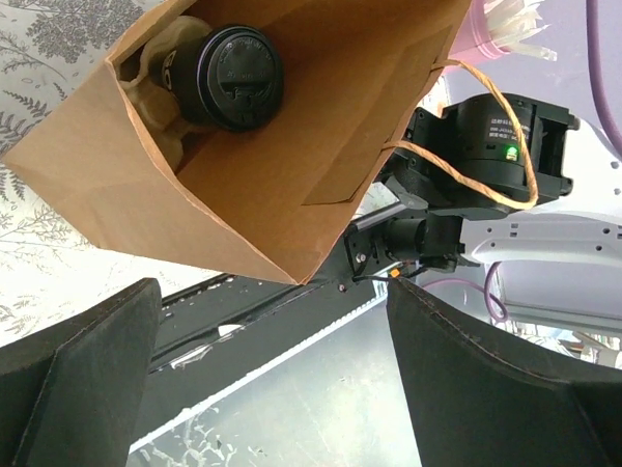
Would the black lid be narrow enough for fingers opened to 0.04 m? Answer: No.
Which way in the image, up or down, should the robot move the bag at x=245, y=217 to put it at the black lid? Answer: Up.
